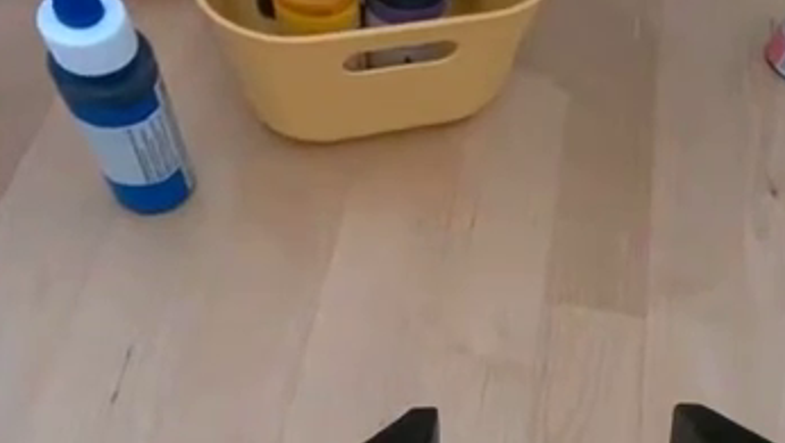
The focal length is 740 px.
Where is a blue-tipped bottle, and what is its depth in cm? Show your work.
Location: (103, 57)
Edge pixels: (65, 97), (152, 53)
Span in pixels = √((152 - 65)² + (97 - 53)²) = 97 px
Actual span ≈ 3.3 cm
Depth = focal length × actual span / span in pixels = 740 × 3.3 / 97 = 25.2 cm
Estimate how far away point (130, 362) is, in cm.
28.7
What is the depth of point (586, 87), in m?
0.38
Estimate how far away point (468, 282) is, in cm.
32.4
